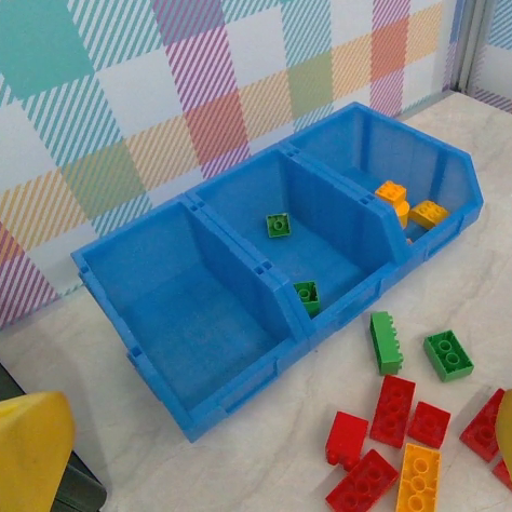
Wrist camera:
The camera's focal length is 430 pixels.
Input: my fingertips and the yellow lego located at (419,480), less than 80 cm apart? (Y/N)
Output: Y
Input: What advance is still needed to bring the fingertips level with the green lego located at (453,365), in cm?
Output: 27.9 cm
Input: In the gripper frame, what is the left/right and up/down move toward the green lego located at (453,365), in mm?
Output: right: 181 mm, down: 227 mm
